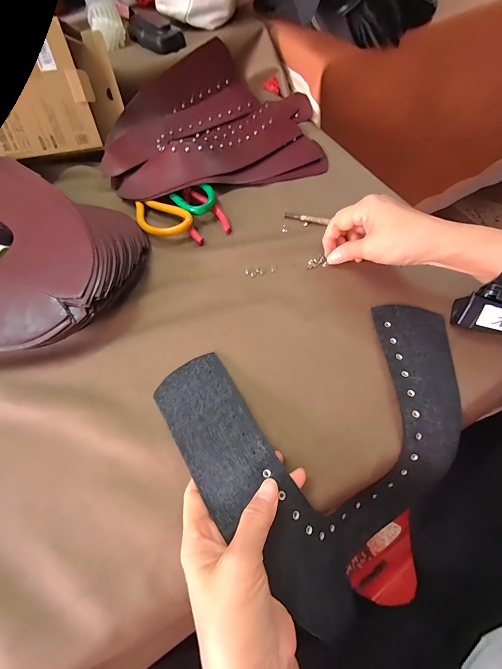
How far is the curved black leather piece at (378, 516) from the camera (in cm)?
27.7
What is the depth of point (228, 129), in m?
0.411
